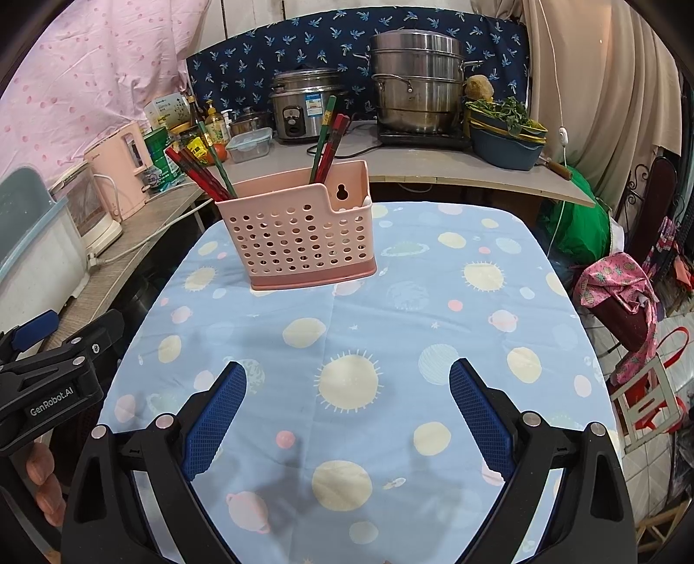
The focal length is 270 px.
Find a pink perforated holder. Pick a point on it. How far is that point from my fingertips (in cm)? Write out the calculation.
Where the fingertips would meet: pixel (351, 365), depth ≈ 12.9 cm
Pink perforated holder: pixel (297, 234), depth ≈ 31.3 cm
Forward = object depth - fingertip depth = 31.3 - 12.9 = 18.4 cm
Right of the fingertips ≈ -6.2 cm
Down from the fingertips ≈ -10.5 cm
Straight-line distance = √(forward² + right² + down²) = √(18.4² + (-6.2)² + (-10.5)²) = 22.1 cm
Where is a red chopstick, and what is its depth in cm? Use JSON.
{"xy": [341, 122], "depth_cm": 27.2}
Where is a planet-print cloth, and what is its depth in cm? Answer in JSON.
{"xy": [348, 455], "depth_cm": 21.3}
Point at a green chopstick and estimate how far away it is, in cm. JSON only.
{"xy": [331, 100], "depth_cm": 25.9}
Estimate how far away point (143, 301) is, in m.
0.517
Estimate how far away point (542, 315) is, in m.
0.288
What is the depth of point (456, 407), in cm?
23.0
